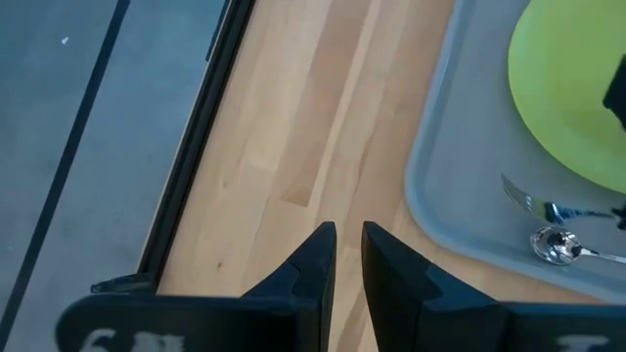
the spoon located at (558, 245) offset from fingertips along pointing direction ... 0.15 m
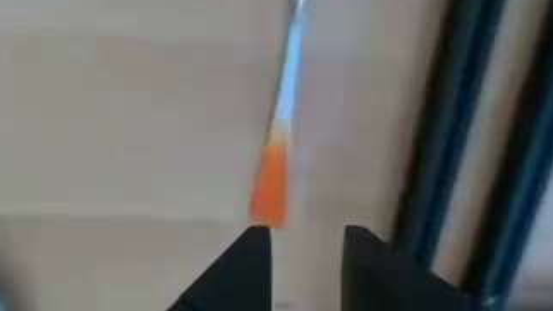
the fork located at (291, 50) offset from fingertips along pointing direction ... 0.17 m
